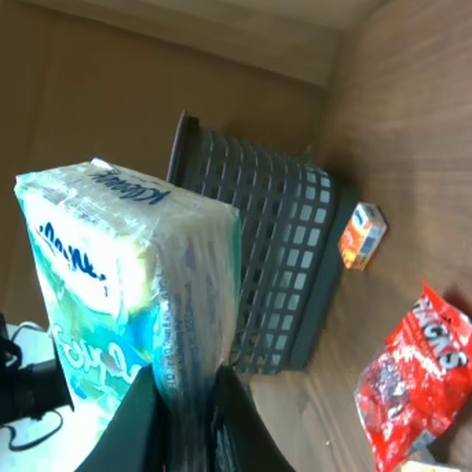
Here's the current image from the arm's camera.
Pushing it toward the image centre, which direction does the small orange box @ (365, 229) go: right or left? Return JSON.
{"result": "left"}

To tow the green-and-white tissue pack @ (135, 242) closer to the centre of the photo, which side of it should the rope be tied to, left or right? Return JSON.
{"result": "right"}

